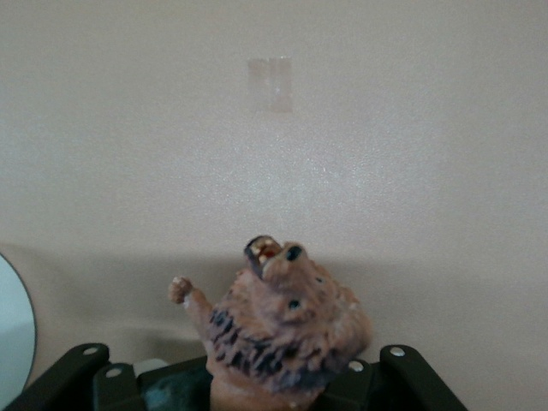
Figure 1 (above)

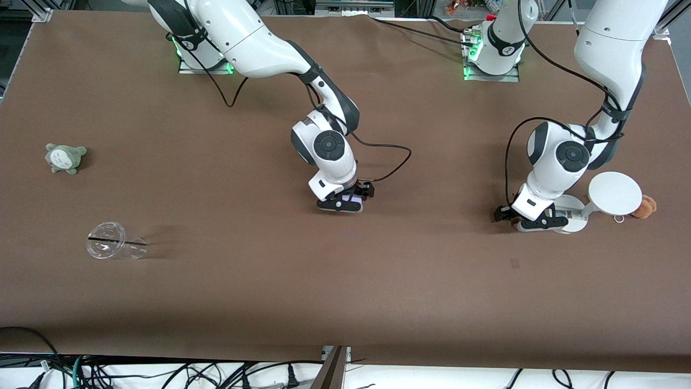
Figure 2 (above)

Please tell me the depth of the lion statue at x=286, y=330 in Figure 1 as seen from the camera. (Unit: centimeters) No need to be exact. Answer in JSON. {"answer_cm": 8}
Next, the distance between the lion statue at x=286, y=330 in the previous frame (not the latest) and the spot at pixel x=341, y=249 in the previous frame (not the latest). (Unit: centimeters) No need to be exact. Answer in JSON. {"answer_cm": 9}
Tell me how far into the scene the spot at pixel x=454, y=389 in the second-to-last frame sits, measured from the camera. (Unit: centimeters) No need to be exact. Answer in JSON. {"answer_cm": 16}
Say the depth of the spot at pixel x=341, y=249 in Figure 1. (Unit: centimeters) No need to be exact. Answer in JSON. {"answer_cm": 17}
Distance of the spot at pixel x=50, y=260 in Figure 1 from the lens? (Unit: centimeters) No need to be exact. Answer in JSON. {"answer_cm": 17}
